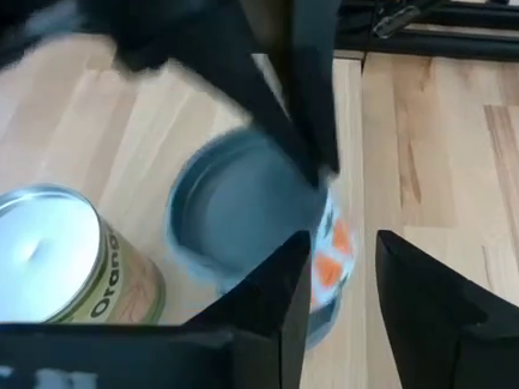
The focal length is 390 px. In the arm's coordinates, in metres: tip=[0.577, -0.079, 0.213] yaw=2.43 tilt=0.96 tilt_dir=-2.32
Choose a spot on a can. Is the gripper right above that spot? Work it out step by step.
Can: pixel (36, 265)
Spot straight below the gripper: (314, 335)
Offset right in the picture ≈ -0.126 m
Offset up in the picture ≈ 0.019 m
Picture right, in the arm's axes = (cos(yaw), sin(yaw)) = (cos(2.43), sin(2.43)) = (-0.757, 0.653)
Picture up, in the arm's axes = (-sin(yaw), cos(yaw)) = (-0.653, -0.757)
Move = offset right · picture right + offset up · picture up = -0.126 · (-0.757, 0.653) + 0.019 · (-0.653, -0.757) = (0.083, -0.097) m
Target = tip + move = (0.577, -0.079) + (0.083, -0.097) = (0.660, -0.176) m
Distance to move = √(0.083² + (-0.097)²) = 0.128 m
Lined up (within 0.02 m)? 0.128 ≥ 0.02, so no
